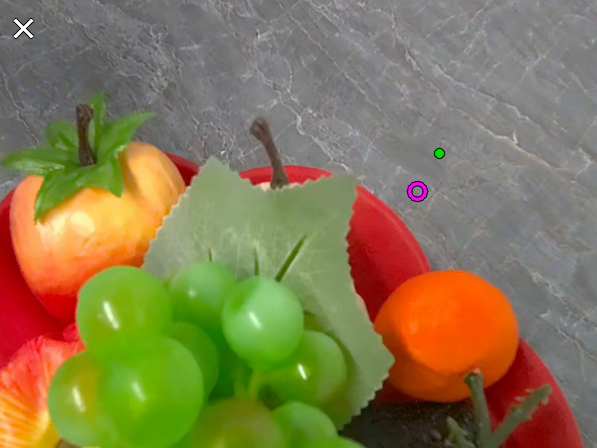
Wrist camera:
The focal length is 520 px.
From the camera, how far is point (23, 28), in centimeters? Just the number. 27.8
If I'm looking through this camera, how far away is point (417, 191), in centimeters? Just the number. 27.2
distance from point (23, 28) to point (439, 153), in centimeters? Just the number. 23.3
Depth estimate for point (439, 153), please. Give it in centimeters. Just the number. 28.6
